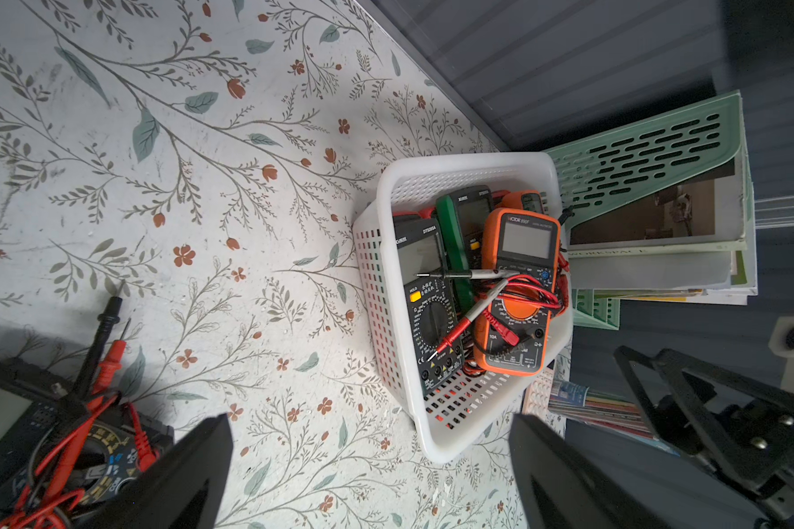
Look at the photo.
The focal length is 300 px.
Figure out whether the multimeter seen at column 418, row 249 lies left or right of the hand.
With respect to the fingers, the multimeter seen at column 418, row 249 is located on the right.
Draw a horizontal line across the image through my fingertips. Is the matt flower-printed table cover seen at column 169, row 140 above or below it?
The matt flower-printed table cover seen at column 169, row 140 appears above the fingertips in the image.
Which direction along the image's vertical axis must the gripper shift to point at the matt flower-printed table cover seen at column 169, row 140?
In the camera picture, the jaws need to travel toward the matt flower-printed table cover by going up.
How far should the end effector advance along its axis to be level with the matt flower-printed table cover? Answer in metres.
Only counting the approach direction, the matt flower-printed table cover is forward of the fingertip plane by 0.196 metres.
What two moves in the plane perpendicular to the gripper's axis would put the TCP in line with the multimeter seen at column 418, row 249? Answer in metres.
Aligning the claw with the multimeter seen at column 418, row 249 in the gripper's frame takes 0.055 metres right and 0.044 metres down.
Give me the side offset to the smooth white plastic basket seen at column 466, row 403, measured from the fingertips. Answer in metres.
Measured left/right from the fingertips, the smooth white plastic basket sits 0.107 metres right.
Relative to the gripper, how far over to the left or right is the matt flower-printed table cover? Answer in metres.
Lining my fingers up with the matt flower-printed table cover takes a sideways move of 0.159 metres left.
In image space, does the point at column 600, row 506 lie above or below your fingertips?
The point at column 600, row 506 appears below the fingertips in the picture.
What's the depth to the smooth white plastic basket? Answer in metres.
The depth of the smooth white plastic basket is 0.320 metres.
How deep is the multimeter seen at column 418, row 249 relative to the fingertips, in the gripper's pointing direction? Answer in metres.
The forward distance from the fingertips along the approach axis to the multimeter seen at column 418, row 249 is 0.225 metres.
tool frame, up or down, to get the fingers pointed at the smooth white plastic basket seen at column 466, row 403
In the gripper frame, the vertical direction toward the smooth white plastic basket seen at column 466, row 403 is down.
